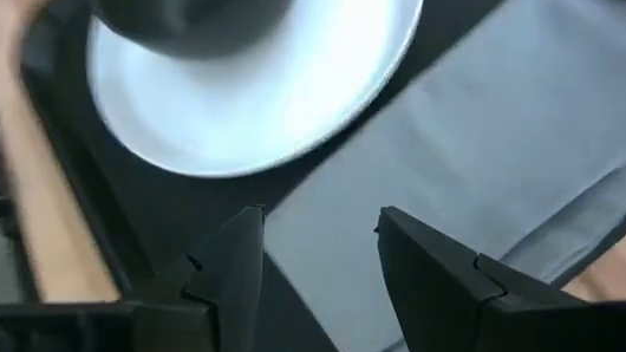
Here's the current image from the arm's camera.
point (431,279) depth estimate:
7.8 centimeters.
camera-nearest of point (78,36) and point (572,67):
Point (572,67).
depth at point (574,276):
19.1 centimeters.
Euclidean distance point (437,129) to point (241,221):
16.6 centimeters.
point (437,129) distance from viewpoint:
22.6 centimeters.
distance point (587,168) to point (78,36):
41.5 centimeters.
